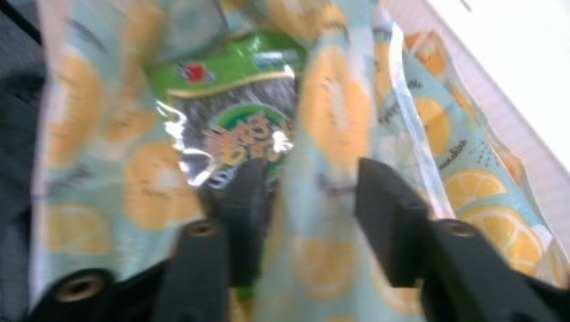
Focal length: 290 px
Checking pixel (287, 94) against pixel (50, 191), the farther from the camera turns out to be pixel (287, 94).
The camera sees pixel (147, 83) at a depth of 17.3 centimeters.
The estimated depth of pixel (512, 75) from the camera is 21.6 centimeters.
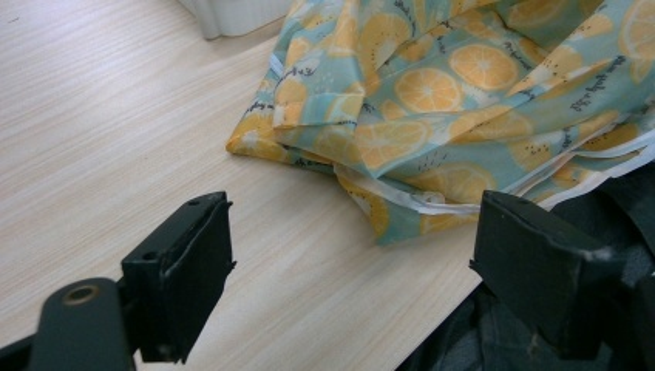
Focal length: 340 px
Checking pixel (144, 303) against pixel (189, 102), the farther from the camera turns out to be pixel (189, 102).
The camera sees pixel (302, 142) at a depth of 15.6 centimeters.
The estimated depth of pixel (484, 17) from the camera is 27.6 centimeters.
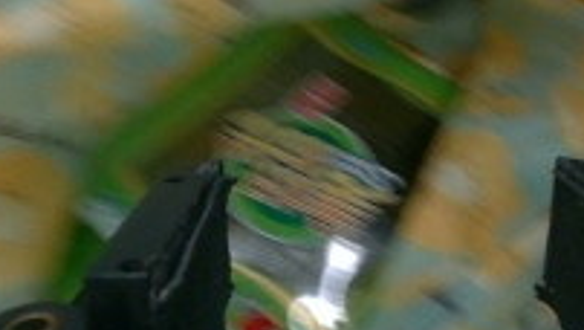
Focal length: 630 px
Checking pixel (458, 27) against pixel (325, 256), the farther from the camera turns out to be pixel (458, 27).
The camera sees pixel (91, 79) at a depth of 21.1 centimeters.
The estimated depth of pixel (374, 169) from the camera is 22.0 centimeters.
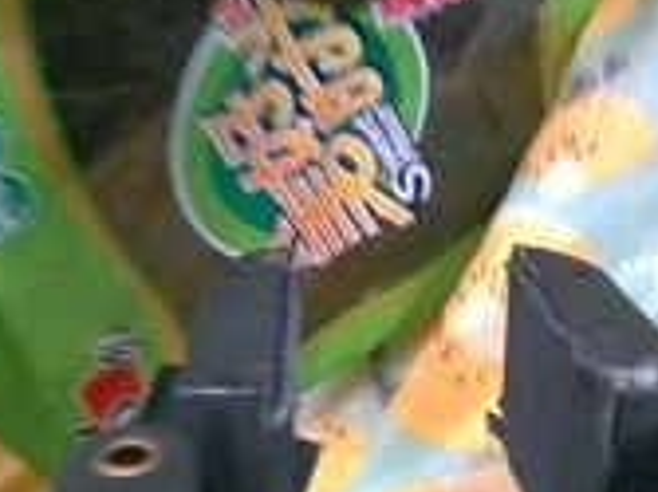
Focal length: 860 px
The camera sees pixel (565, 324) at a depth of 8.4 centimeters.
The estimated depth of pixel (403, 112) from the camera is 15.5 centimeters.
